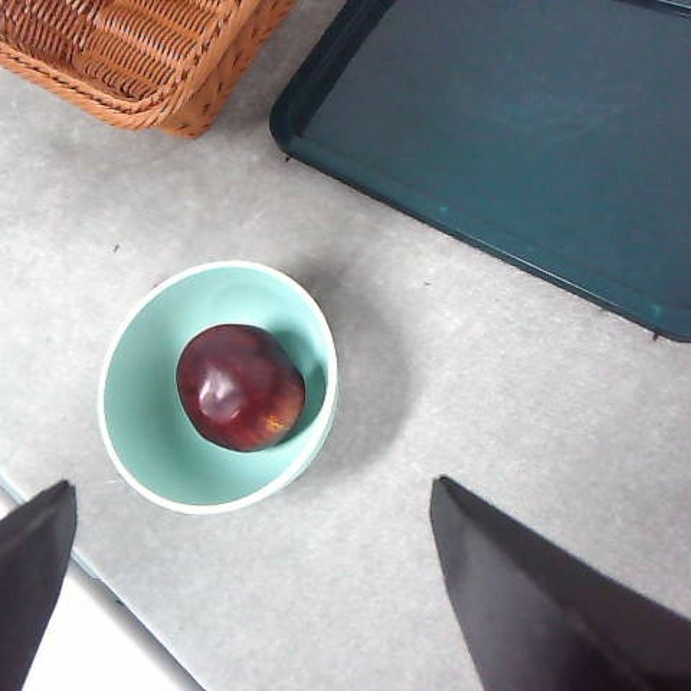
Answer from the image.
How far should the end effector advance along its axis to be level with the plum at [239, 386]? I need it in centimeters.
15 cm.
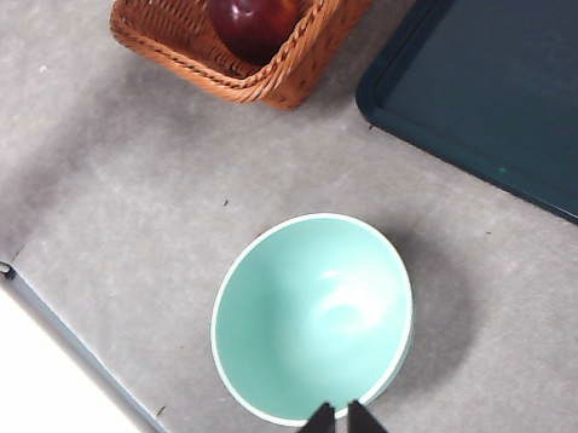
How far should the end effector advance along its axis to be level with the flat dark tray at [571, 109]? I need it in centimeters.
25 cm.
